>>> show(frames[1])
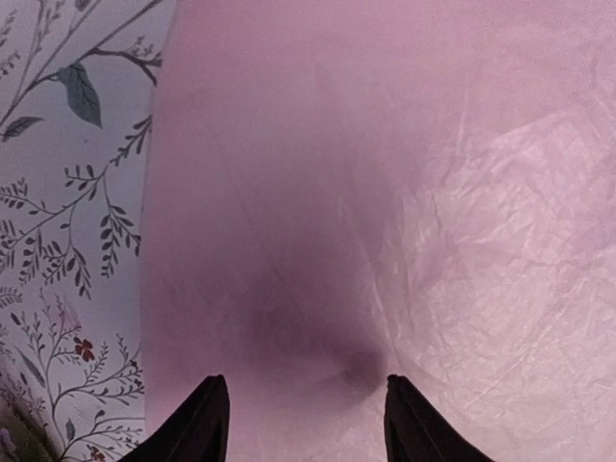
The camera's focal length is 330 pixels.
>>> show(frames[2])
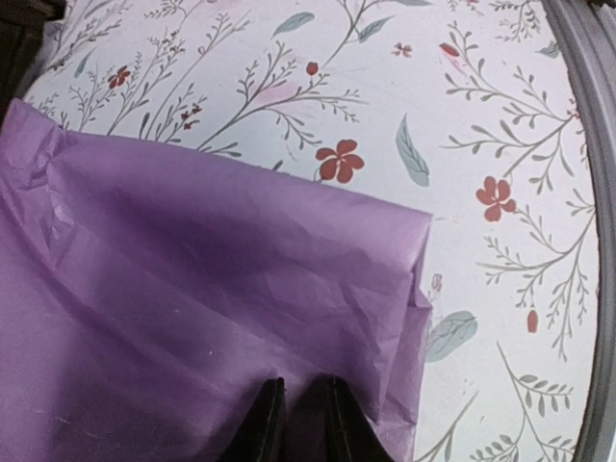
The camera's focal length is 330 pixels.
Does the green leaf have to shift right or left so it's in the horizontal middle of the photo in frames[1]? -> right
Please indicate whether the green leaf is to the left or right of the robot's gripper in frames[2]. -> right
